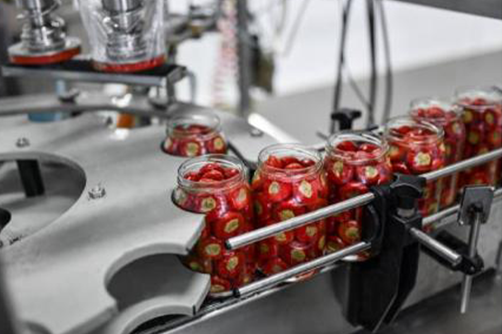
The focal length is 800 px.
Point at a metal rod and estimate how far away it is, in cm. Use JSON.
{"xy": [298, 221], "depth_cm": 78.1}
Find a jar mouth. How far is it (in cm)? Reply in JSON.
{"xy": [204, 162], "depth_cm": 85.5}
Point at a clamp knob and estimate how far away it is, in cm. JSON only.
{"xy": [407, 191], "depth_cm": 80.9}
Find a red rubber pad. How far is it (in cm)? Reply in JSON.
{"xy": [130, 65], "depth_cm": 95.0}
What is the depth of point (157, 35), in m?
0.974
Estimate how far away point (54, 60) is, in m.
1.010
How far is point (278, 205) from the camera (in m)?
0.826
